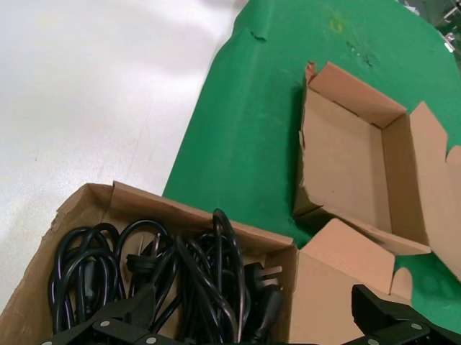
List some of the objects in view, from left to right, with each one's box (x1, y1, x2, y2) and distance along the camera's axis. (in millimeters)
- brown cardboard box: [0, 183, 411, 345], 282 mm
- green mat: [164, 0, 461, 333], 358 mm
- brown cardboard box: [294, 63, 430, 254], 453 mm
- brown cardboard box: [411, 103, 461, 280], 505 mm

